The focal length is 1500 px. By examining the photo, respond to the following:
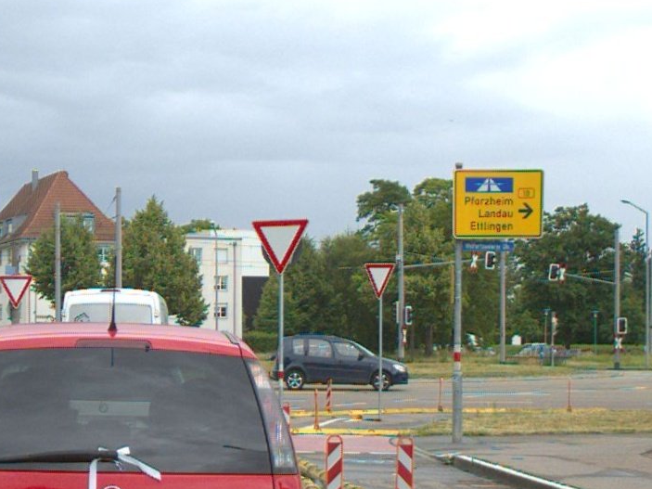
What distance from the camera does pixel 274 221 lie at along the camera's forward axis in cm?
2109

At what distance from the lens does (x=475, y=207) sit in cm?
2571

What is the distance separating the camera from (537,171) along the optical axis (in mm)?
25827

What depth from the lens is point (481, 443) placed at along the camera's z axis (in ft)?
81.9

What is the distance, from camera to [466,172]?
25.7 meters

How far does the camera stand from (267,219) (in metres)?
21.2
